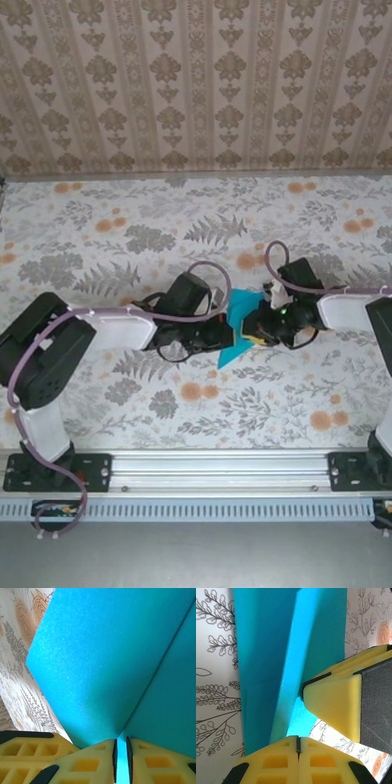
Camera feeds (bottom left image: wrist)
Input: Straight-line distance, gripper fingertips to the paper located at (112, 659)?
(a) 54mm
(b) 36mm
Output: (a) 54mm
